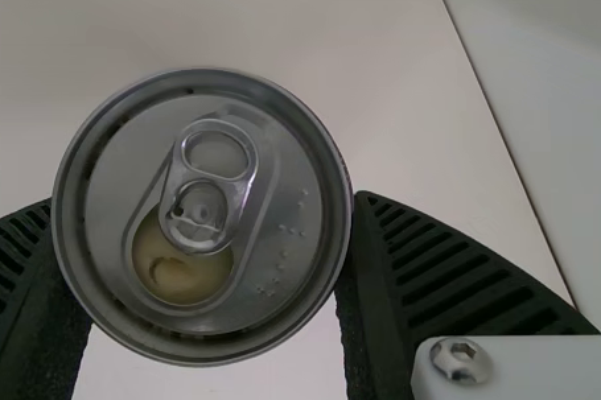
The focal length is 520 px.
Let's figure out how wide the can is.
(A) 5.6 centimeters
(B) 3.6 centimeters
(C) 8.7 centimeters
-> A
